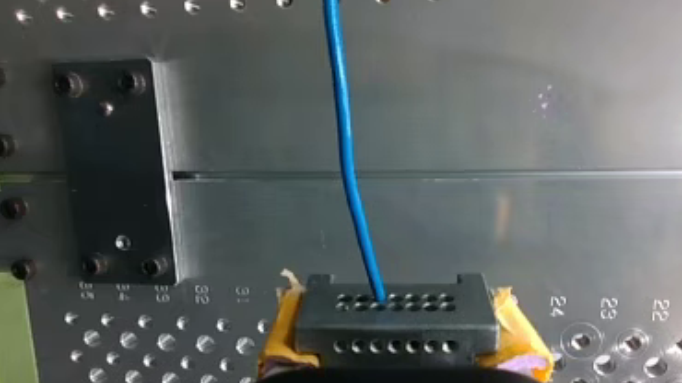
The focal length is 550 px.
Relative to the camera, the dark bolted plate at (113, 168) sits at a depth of 24.8 cm.
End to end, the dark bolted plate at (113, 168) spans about 9.9 cm.
